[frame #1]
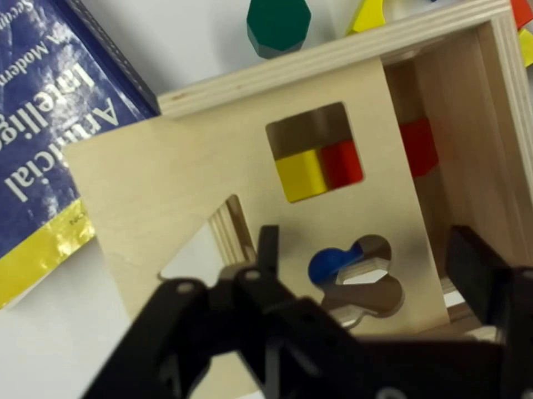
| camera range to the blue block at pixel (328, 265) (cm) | 18.0 |
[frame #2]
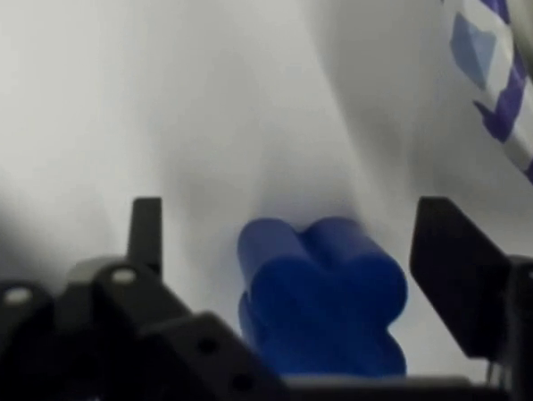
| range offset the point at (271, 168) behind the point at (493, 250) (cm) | 4.9 |
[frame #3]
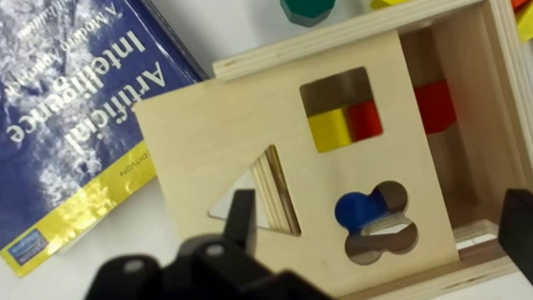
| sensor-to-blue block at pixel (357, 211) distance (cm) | 23.4 |
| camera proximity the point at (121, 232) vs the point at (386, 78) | point at (386, 78) |
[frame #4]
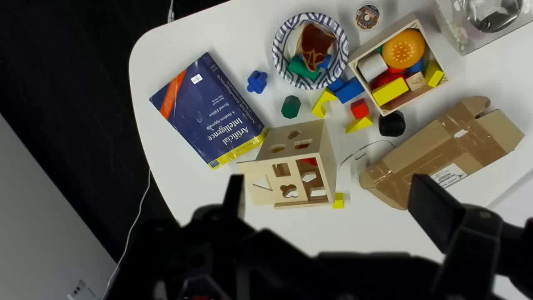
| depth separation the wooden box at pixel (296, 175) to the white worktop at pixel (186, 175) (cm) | 25.6 |
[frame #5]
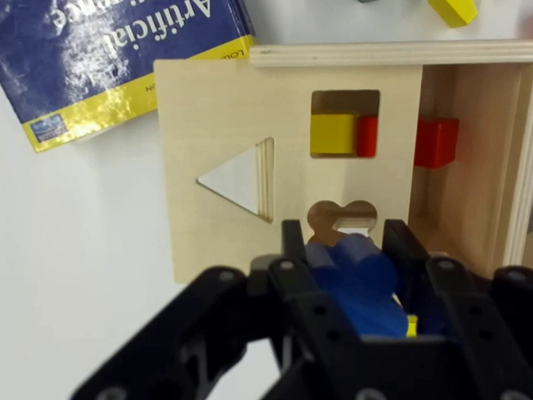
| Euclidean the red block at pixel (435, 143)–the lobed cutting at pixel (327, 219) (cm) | 9.4 |
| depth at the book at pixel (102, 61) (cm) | 29.0 |
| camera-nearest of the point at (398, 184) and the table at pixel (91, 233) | point at (398, 184) |
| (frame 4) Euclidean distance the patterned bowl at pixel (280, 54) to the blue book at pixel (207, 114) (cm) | 22.2 |
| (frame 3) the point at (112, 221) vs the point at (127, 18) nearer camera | point at (127, 18) |
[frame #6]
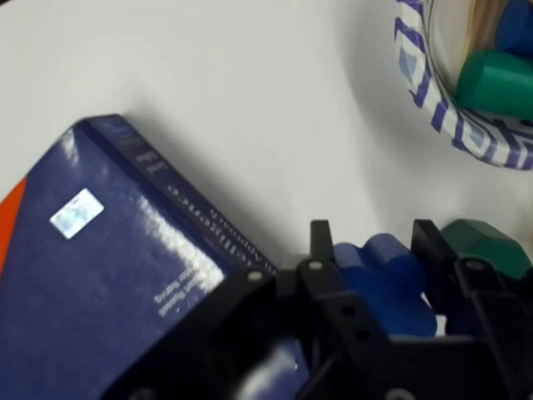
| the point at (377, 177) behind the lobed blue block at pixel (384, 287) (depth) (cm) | 9.3 |
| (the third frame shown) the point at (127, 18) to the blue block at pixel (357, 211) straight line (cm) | 19.6 |
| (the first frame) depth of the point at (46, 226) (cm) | 25.5 |
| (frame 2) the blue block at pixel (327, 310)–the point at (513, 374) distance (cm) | 7.1 |
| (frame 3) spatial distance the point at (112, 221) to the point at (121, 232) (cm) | 1.1 |
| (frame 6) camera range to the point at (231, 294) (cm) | 11.0 |
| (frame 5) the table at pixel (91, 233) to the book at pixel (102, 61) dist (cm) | 17.1 |
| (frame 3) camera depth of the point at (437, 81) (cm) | 28.2 |
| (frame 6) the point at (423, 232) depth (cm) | 15.0 |
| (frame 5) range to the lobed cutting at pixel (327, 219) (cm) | 23.5 |
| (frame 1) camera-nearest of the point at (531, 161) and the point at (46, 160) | point at (531, 161) |
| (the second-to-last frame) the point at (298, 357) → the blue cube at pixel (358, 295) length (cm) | 6.3 |
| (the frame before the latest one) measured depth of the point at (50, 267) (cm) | 40.2 |
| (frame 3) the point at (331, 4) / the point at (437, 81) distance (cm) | 8.7 |
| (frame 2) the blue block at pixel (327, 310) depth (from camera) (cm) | 16.4 |
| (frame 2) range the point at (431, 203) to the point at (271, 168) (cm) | 4.8 |
